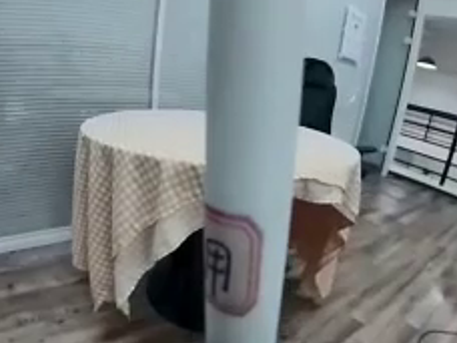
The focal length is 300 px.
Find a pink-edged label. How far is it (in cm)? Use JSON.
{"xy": [231, 261], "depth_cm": 7.9}
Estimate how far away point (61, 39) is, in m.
1.174
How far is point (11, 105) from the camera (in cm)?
114.8
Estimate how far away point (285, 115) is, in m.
0.069
